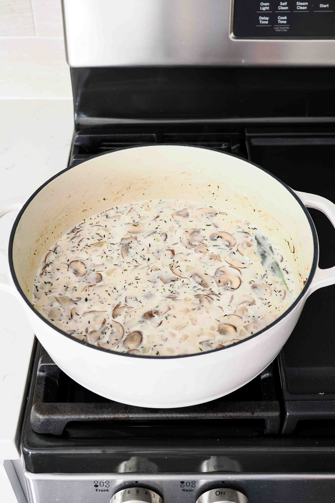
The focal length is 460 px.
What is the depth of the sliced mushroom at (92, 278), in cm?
75.9
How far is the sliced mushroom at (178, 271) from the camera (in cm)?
77.0
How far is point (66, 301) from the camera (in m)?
0.721
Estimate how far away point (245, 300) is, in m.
0.720
